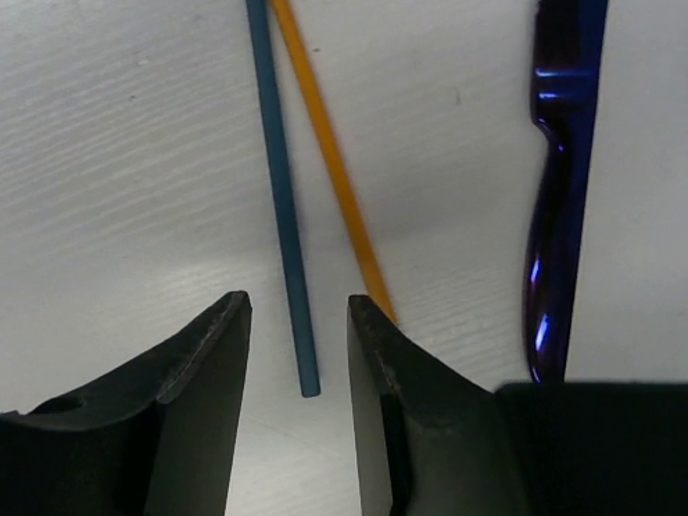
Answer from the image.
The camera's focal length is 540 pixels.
1. i need the depth for the orange chopstick at (325,144)
1) 9.8 centimetres 2) 23.9 centimetres 3) 37.4 centimetres 4) 15.3 centimetres
4
2. What's the distance to the purple knife at (565,110) from the camera position?
1) 15.9 centimetres 2) 7.3 centimetres 3) 34.6 centimetres
1
3. Is the spot at (312,258) nearer the camera than the spot at (110,412), or is it the reverse?
1) the spot at (312,258) 2) the spot at (110,412)
2
4. How far is the blue chopstick at (273,124) from where the picture was taken?
1) 66.5 centimetres 2) 31.4 centimetres 3) 140.8 centimetres 4) 14.8 centimetres
4
5. Report the depth value at the spot at (128,323).
1) 5.8 centimetres 2) 9.9 centimetres 3) 16.8 centimetres 4) 28.7 centimetres
3
6. Depth estimate for the spot at (365,27), please.
1) 14.2 centimetres 2) 2.0 centimetres 3) 3.8 centimetres 4) 7.3 centimetres
1
7. Between the orange chopstick at (325,144) and the purple knife at (565,110), how far is it?
1) 11.0 centimetres 2) 7.1 centimetres
2
8. What's the straight distance from the spot at (343,196) over to the blue chopstick at (273,124)?
1) 2.9 centimetres 2) 5.0 centimetres
1
